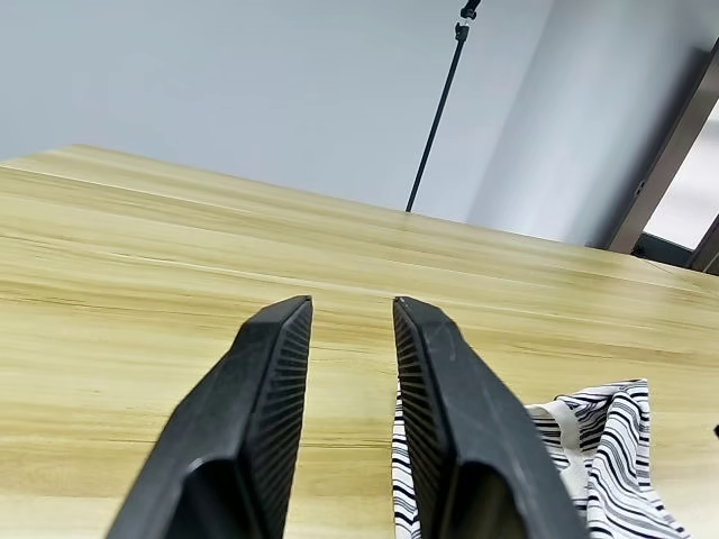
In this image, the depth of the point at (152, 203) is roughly 54.7 cm.
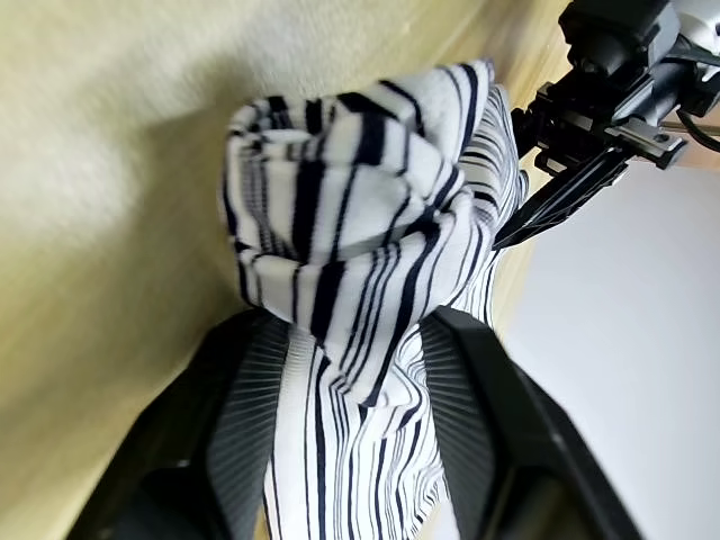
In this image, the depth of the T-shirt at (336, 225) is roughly 6.6 cm.
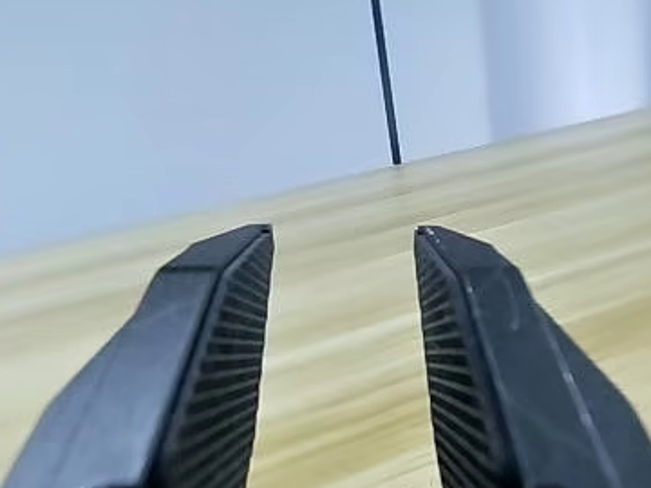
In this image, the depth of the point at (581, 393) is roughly 6.0 cm.
